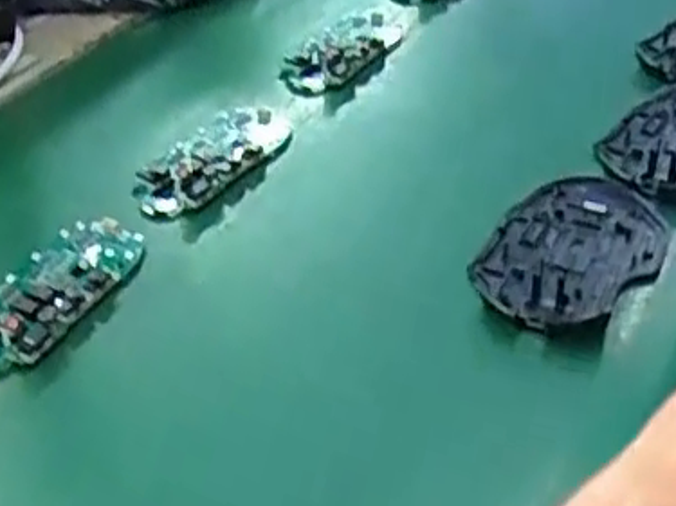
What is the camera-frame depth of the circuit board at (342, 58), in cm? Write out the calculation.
Opposite edges: (287, 88), (398, 20)
Physical span across the view ≈ 7.9 cm
Span in pixels = √((398 - 287)² + (88 - 20)²) = 130 px
Focal length ≈ 1020 px
Distance = focal length · physical span / span in pixels = 1020 · 7.9 / 130 = 62.0 cm
